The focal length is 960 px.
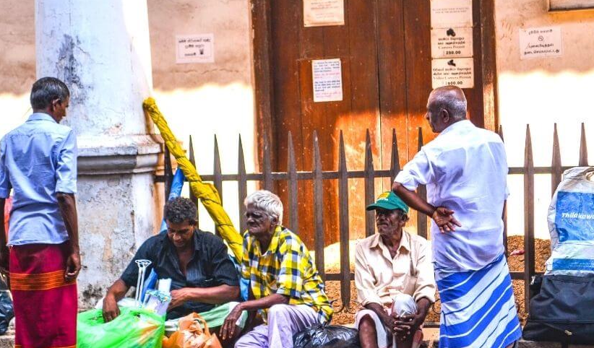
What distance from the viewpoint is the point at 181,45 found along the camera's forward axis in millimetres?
7879

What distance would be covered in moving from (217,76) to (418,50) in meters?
1.64

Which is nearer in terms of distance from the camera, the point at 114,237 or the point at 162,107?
the point at 114,237

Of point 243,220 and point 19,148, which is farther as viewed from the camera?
point 243,220

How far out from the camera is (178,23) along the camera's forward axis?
789 cm

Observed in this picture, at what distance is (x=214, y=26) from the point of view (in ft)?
25.7

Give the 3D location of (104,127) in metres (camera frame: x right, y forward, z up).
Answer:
(-1.14, 5.67, 0.28)

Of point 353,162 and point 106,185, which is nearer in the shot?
point 106,185

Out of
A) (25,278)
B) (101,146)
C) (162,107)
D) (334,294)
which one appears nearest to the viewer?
(25,278)

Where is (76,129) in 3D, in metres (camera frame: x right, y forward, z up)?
(-1.31, 5.69, 0.26)

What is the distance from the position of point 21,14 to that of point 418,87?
3.36 metres

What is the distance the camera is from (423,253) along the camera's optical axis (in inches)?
199

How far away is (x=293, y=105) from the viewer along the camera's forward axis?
8.00 meters

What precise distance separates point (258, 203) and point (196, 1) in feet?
10.9

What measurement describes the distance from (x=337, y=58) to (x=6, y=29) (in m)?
2.80

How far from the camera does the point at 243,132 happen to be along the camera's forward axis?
309 inches

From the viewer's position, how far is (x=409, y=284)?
16.5ft

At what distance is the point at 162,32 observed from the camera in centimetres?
792

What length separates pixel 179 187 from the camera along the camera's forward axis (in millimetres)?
5837

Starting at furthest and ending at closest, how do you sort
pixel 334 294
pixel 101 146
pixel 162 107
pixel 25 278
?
pixel 162 107
pixel 334 294
pixel 101 146
pixel 25 278

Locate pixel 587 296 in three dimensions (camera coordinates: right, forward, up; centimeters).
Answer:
(148, 491, -63)

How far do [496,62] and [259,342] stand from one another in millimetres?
3559

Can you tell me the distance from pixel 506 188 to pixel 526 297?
111 centimetres
